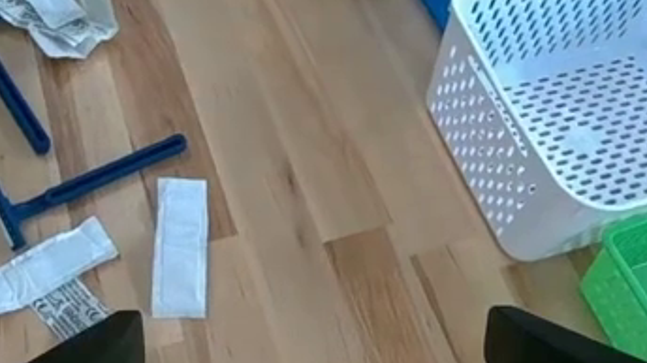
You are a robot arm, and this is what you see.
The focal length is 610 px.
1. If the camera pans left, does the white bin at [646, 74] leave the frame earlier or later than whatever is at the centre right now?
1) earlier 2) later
1)
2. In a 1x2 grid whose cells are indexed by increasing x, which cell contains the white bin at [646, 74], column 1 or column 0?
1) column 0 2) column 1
2)
